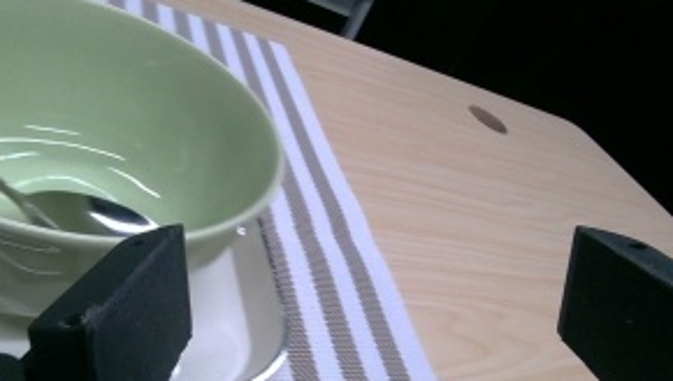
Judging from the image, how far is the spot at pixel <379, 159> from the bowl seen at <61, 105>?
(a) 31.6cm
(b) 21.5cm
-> b
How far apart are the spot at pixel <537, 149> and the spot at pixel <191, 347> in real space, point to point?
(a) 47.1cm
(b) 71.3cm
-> a
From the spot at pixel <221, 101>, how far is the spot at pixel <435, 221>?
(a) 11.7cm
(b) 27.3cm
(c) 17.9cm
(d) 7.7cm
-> c
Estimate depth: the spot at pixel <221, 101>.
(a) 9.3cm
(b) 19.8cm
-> b
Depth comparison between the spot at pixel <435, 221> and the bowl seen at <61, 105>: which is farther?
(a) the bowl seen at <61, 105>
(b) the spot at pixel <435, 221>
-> b
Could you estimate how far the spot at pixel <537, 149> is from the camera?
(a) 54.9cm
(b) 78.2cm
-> a
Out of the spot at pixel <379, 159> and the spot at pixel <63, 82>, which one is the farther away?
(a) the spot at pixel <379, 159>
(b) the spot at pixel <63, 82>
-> a
